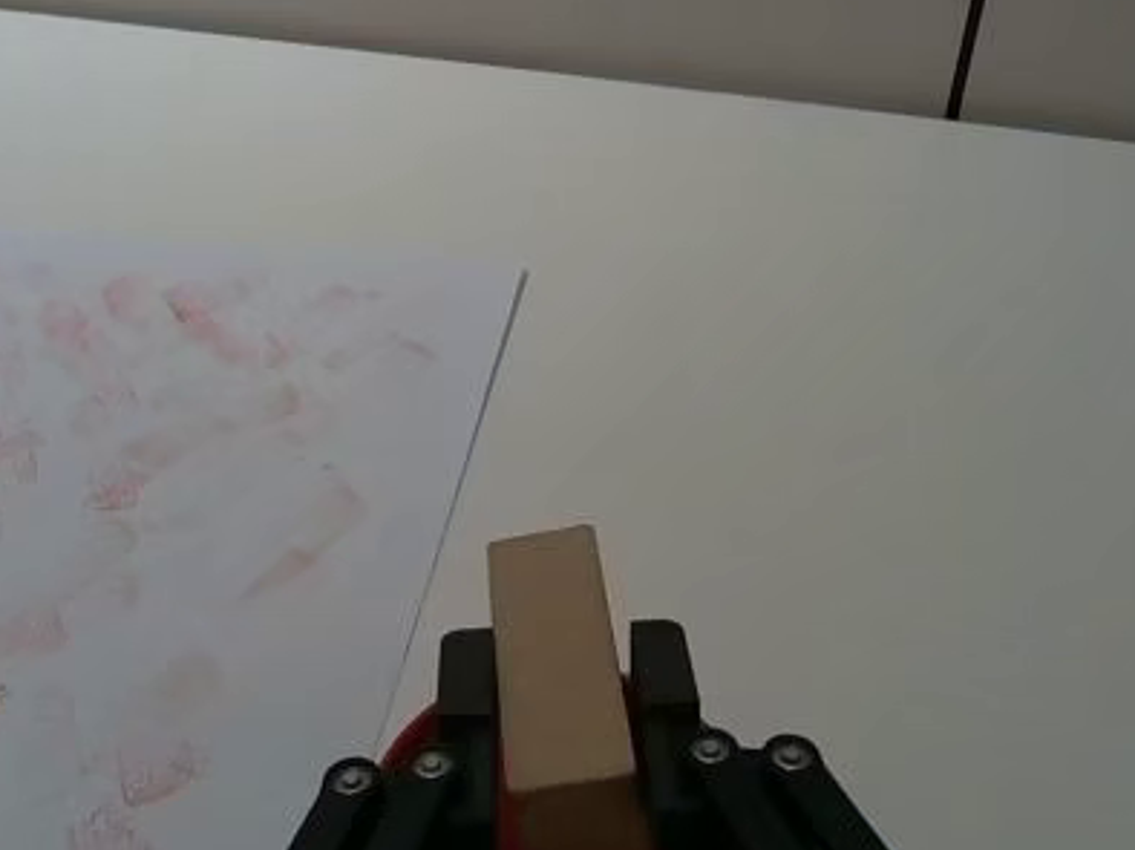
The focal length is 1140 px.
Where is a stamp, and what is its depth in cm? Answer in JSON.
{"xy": [563, 643], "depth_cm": 16.1}
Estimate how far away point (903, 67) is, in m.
0.402
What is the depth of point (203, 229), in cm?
35.1
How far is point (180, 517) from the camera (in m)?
0.256
